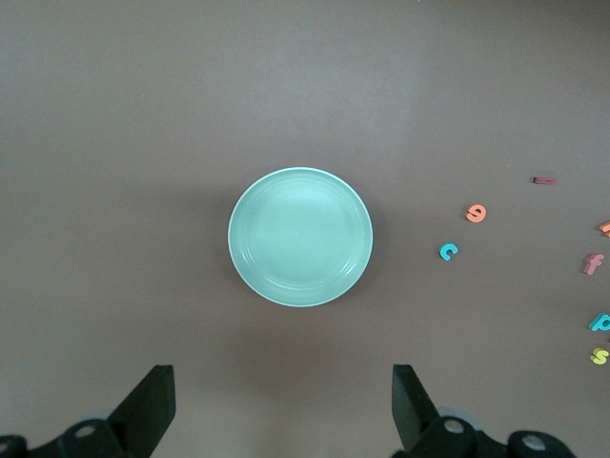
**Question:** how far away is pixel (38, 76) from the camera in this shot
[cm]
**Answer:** It's 47.9 cm away.

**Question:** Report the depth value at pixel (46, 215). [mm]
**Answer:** The depth is 522 mm.

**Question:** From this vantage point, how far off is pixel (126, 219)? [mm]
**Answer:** 523 mm, roughly.

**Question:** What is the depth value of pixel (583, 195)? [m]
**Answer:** 0.517 m.

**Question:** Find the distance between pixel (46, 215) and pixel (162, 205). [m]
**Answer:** Around 0.169 m, point to point.

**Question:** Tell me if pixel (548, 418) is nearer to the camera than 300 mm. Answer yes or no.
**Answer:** no

